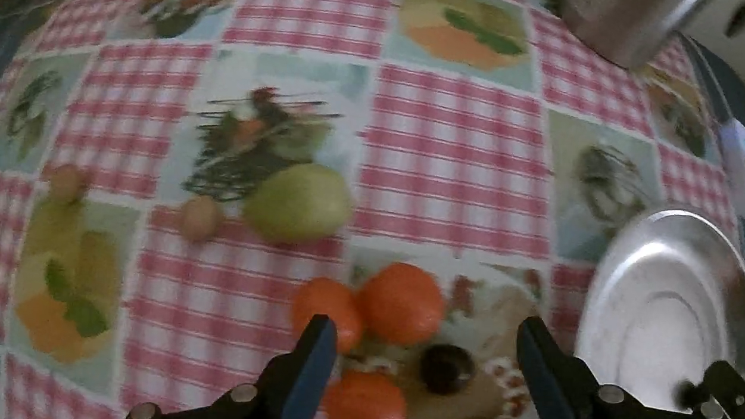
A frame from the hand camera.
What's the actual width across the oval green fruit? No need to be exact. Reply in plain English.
4 cm wide.
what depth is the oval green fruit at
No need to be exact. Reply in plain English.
Roughly 16 cm.
